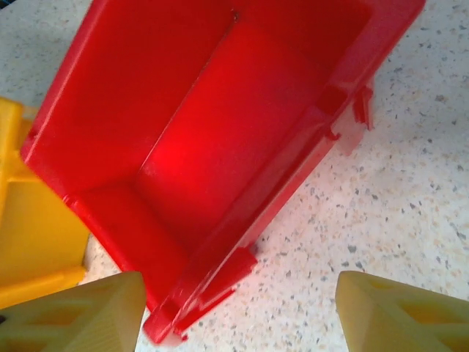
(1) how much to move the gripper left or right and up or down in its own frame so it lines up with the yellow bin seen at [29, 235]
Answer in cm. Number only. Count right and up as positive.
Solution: [-13.4, -4.1]
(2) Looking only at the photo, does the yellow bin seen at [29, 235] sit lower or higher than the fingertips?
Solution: higher
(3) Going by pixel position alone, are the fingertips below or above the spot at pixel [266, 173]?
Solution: below
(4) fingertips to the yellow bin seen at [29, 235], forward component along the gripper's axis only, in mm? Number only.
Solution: 79
